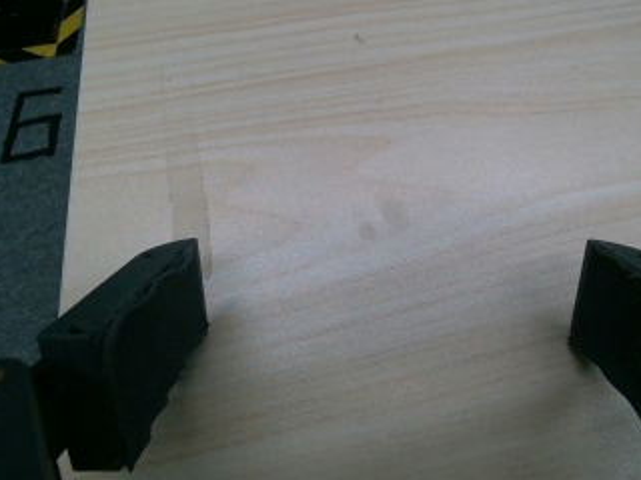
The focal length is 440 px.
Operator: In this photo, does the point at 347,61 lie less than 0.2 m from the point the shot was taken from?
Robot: yep
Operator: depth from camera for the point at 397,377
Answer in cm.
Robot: From where the picture was taken, the point at 397,377 is about 9.3 cm away.
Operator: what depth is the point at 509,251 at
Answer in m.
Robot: The estimated depth of the point at 509,251 from the camera is 0.105 m.
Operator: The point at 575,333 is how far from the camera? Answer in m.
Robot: The camera is separated from the point at 575,333 by 0.091 m.
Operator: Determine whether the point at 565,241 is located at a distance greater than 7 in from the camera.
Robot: nope
